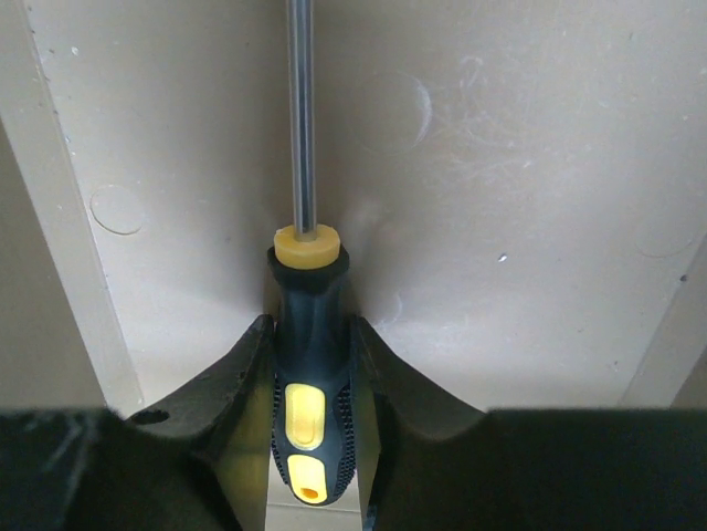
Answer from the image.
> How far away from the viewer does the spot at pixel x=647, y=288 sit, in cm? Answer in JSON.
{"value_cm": 14.0}
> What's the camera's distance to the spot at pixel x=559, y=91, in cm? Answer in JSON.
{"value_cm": 11.1}
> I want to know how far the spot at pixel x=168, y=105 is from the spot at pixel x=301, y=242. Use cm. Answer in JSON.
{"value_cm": 4.6}
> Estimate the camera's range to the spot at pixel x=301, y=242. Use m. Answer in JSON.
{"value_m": 0.116}
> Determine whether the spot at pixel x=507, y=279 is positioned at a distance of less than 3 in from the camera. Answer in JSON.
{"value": false}
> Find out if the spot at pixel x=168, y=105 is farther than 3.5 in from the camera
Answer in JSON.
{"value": true}
